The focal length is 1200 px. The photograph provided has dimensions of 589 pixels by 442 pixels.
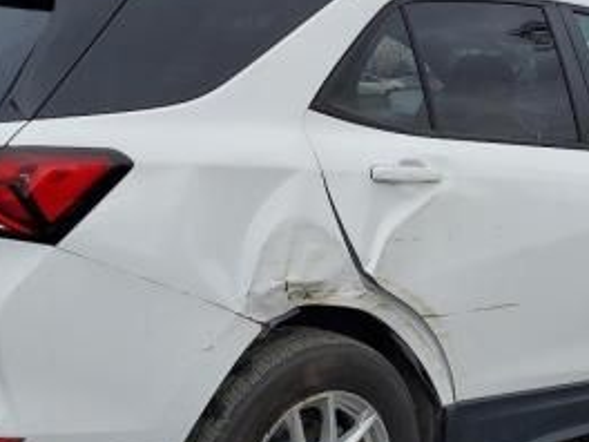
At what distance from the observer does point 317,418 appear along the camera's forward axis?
10.4 feet

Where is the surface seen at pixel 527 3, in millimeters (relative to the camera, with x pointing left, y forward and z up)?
(-764, 3910, 711)

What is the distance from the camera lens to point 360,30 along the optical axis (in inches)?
131

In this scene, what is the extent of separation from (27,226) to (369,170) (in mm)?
961

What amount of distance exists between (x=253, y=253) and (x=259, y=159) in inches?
9.3

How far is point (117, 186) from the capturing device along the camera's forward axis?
2.75 meters

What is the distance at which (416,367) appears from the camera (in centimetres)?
336

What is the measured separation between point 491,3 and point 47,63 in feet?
5.13

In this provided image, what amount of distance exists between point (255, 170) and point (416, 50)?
80 cm

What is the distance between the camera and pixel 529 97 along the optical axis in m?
3.77

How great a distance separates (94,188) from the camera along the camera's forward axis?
2723 millimetres

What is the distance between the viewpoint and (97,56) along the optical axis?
289 cm

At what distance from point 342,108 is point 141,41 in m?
0.58

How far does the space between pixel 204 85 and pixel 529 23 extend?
137 centimetres

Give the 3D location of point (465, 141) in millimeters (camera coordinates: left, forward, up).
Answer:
(-499, 3482, 231)

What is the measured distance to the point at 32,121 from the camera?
276cm

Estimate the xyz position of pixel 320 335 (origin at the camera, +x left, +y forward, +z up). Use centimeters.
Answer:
(-7, 311, -30)

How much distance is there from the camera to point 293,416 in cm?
305
